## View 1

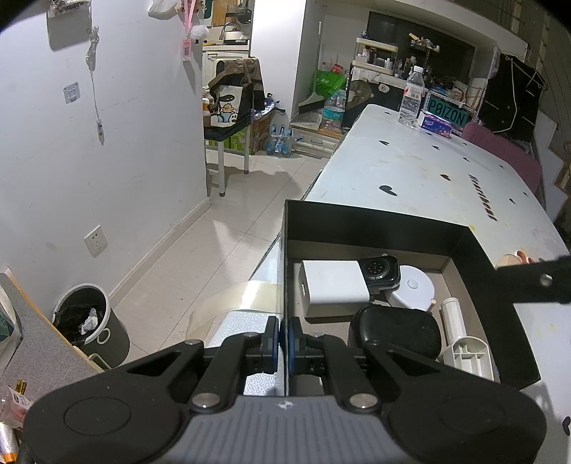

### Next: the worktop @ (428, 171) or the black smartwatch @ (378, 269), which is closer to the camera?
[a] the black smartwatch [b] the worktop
a

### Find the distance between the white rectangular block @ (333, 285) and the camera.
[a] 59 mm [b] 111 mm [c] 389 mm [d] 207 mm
d

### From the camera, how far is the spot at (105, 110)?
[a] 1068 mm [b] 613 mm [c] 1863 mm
b

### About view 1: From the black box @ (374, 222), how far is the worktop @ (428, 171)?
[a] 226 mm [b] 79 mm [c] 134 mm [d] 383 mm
d

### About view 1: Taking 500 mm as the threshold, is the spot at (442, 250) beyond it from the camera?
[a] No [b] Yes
a

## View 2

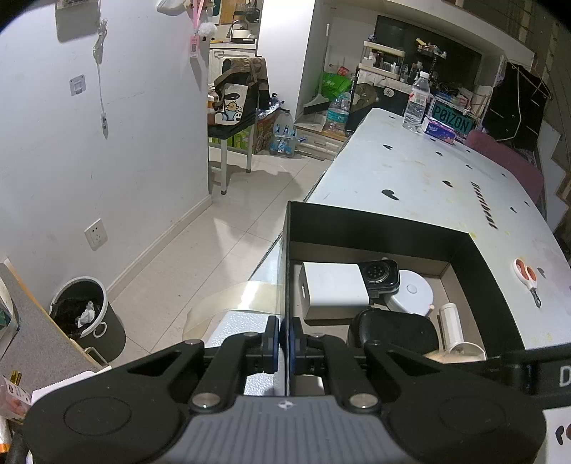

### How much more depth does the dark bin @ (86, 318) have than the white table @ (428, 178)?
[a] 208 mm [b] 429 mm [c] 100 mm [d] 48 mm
a

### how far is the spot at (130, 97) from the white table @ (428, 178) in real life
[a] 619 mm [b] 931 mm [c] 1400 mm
b

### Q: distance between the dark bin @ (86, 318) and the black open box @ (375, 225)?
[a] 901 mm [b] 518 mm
a

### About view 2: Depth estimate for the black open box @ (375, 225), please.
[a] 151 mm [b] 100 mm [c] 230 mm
c

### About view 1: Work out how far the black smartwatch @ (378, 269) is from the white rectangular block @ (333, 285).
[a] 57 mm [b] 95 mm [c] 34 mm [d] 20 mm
a

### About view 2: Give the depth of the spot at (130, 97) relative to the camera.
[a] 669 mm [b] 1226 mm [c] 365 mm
a

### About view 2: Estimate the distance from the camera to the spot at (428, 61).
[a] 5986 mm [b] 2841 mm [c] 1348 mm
c

